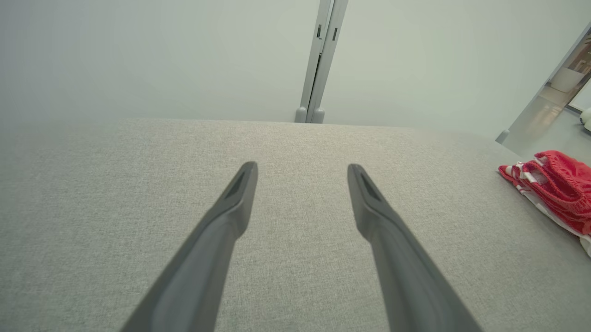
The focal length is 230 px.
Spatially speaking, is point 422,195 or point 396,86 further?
point 396,86

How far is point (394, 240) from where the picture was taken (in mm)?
68

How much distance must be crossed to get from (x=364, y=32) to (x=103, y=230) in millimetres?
770

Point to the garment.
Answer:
[558,189]

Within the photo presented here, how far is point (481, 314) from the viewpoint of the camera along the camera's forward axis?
0.211 m

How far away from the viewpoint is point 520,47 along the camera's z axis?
0.797 m

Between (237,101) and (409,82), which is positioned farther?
(409,82)

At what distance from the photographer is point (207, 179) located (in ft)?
0.917

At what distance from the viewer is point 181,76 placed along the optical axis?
657 mm

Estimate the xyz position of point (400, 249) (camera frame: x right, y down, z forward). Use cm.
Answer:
(3.1, 2.7, 6.4)

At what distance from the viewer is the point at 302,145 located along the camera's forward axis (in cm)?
37.5

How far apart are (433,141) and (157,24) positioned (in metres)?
0.731

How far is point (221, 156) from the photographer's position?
31.7cm

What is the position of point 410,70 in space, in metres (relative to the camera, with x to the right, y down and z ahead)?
(0.411, -0.312, 0.786)

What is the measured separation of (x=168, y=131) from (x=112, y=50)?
17.20 inches

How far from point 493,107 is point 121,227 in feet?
4.312

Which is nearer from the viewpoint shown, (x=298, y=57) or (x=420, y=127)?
(x=298, y=57)

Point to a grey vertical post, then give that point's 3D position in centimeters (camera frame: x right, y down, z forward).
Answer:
(318, 60), at (7.8, -31.6, 72.3)

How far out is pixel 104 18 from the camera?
1.740ft
